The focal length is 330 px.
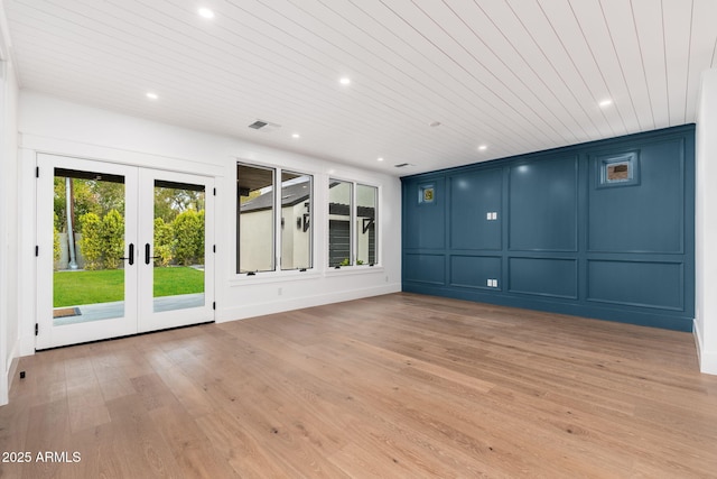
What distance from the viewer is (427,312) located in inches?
217

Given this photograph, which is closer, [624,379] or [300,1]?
[300,1]

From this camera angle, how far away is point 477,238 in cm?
652

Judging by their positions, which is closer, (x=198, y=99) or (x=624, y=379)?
(x=624, y=379)

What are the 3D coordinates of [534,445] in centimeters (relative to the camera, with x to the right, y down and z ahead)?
(102, 119, 189)

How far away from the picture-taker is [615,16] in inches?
89.1

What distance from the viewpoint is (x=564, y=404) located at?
2.37 meters

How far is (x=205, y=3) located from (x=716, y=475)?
3.92m

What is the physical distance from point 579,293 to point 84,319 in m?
6.85

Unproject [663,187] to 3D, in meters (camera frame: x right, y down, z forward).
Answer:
(4.23, -0.71, 4.55)

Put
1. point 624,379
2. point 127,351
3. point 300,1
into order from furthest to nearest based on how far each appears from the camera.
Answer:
point 127,351, point 624,379, point 300,1

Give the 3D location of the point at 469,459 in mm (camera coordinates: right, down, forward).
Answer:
(603, 1187, 1776)

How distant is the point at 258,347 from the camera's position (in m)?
3.68

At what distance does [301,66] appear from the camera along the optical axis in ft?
9.57

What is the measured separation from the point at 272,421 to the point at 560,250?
17.1 feet

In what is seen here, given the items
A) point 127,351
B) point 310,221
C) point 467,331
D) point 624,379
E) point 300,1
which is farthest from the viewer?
point 310,221

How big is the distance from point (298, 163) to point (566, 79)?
4.00 meters

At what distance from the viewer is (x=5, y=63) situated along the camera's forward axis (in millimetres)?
2406

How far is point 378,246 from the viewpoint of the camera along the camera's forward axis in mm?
7328

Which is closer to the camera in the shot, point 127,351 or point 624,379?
point 624,379

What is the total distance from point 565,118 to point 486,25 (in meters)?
2.46

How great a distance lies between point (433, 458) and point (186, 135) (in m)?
4.65

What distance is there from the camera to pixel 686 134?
4.37 metres
